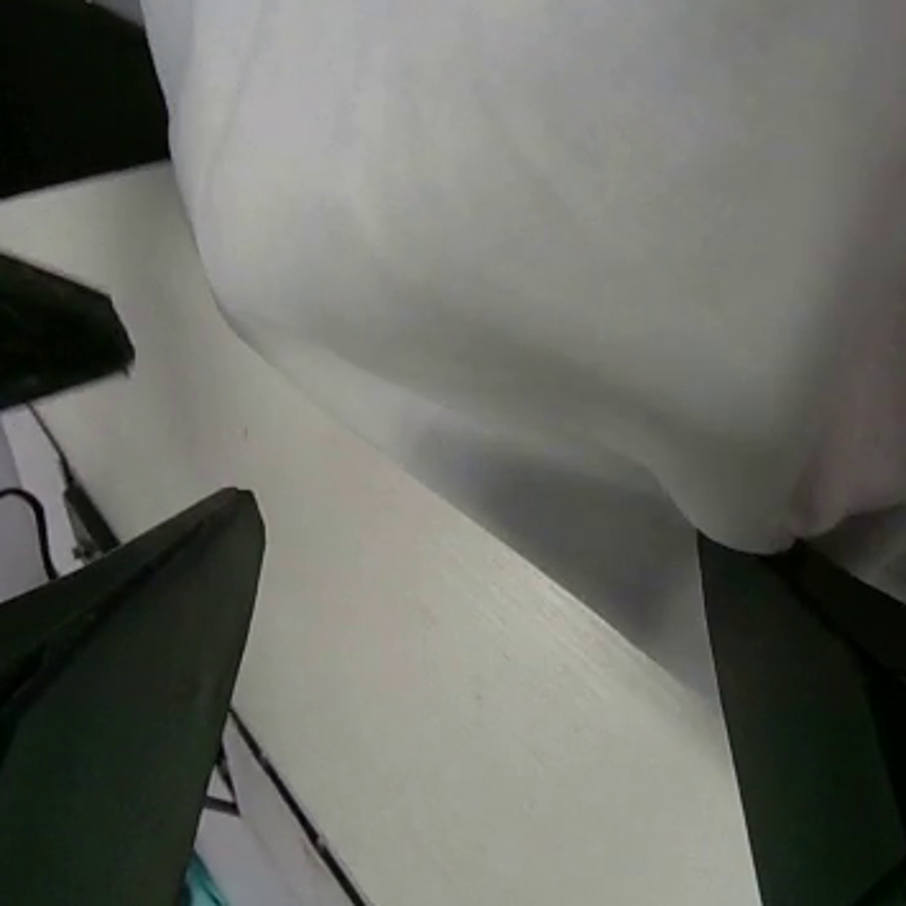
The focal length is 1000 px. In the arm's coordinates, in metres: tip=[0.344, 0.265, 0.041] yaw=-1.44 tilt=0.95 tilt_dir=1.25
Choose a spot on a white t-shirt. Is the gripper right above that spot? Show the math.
White t-shirt: at (677, 131)
Spot straight below the gripper: (537, 486)
Offset right in the image: about 0.031 m
Offset up in the image: about 0.064 m
Image right, in the arm's axes = (cos(yaw), sin(yaw)) = (cos(-1.44), sin(-1.44)) = (0.130, -0.991)
Image up, in the arm's axes = (-sin(yaw), cos(yaw)) = (0.991, 0.130)
Move = offset right * image right + offset up * image up = 0.031 * (0.130, -0.991) + 0.064 * (0.991, 0.130) = (0.067, -0.022) m
Target = tip + move = (0.344, 0.265) + (0.067, -0.022) = (0.411, 0.243) m
Distance to move = sqrt(0.067^2 + (-0.022)^2) = 0.071 m
Lined up (within 0.02 m)? 0.071 >= 0.02, so no
